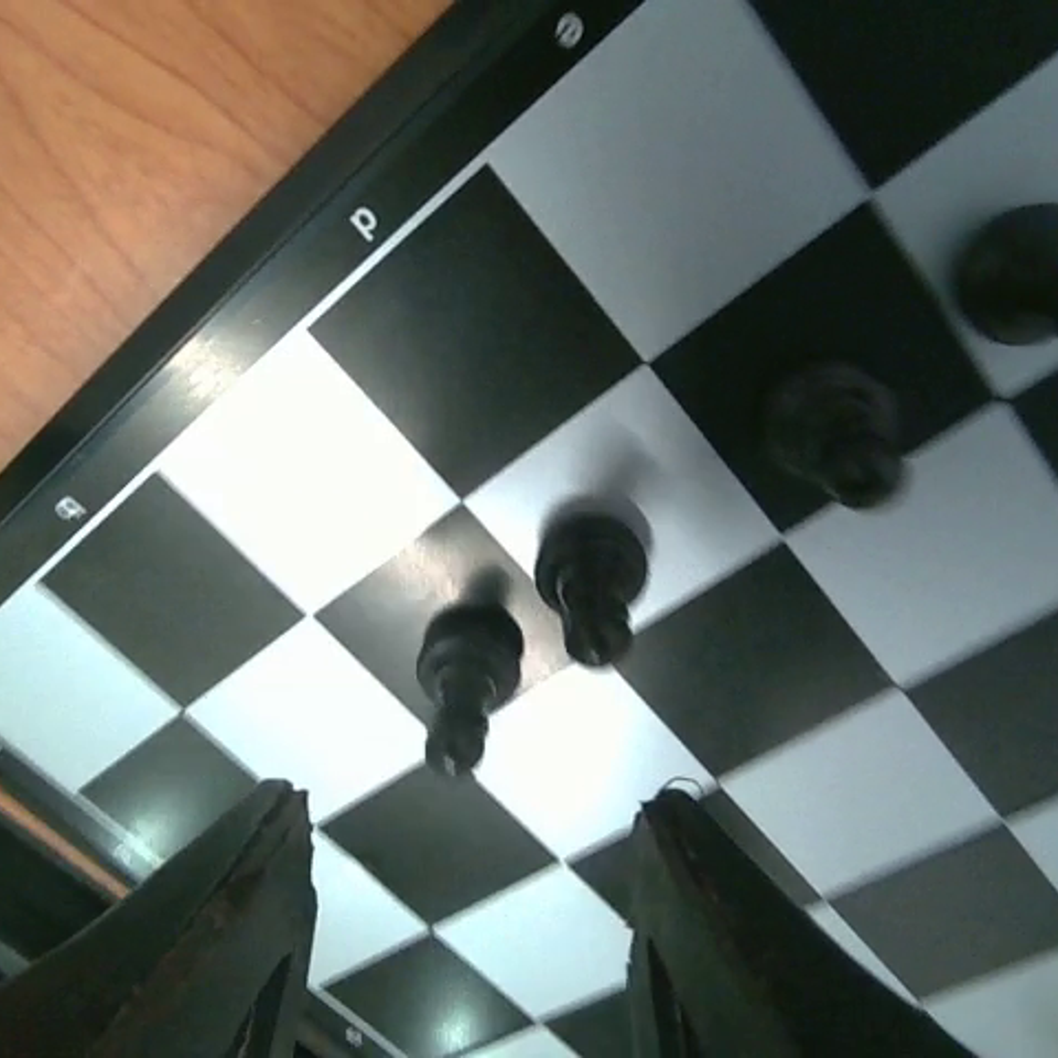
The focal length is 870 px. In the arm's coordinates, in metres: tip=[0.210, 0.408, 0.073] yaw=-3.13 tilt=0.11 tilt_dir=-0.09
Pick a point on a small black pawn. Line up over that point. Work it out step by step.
Small black pawn: at (472, 651)
Going straight down, the gripper lands at: (505, 681)
Offset right in the picture ≈ -0.005 m
Offset up in the picture ≈ 0.001 m
Picture right, in the arm's axes = (cos(yaw), sin(yaw)) = (cos(-3.13), sin(-3.13)) = (-1.000, -0.012)
Picture up, in the arm's axes = (-sin(yaw), cos(yaw)) = (0.012, -1.000)
Move = offset right × picture right + offset up × picture up = -0.005 × (-1.000, -0.012) + 0.001 × (0.012, -1.000) = (0.005, -0.001) m
Target = tip + move = (0.210, 0.408) + (0.005, -0.001) = (0.215, 0.407) m
Distance to move = √(0.005² + (-0.001)²) = 0.005 m
Lined up to begin with (within 0.02 m)? 0.005 < 0.02, so yes
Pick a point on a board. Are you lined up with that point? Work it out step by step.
Board: at (525, 292)
Going straight down, the gripper lands at: (505, 681)
Offset right in the picture ≈ 0.001 m
Offset up in the picture ≈ 0.052 m
Picture right, in the arm's axes = (cos(yaw), sin(yaw)) = (cos(-3.13), sin(-3.13)) = (-1.000, -0.012)
Picture up, in the arm's axes = (-sin(yaw), cos(yaw)) = (0.012, -1.000)
Move = offset right × picture right + offset up × picture up = 0.001 × (-1.000, -0.012) + 0.052 × (0.012, -1.000) = (0.000, -0.052) m
Target = tip + move = (0.210, 0.408) + (0.000, -0.052) = (0.210, 0.356) m
Distance to move = √(0.000² + (-0.052)²) = 0.052 m
Lined up (within 0.02 m)? 0.052 ≥ 0.02, so no
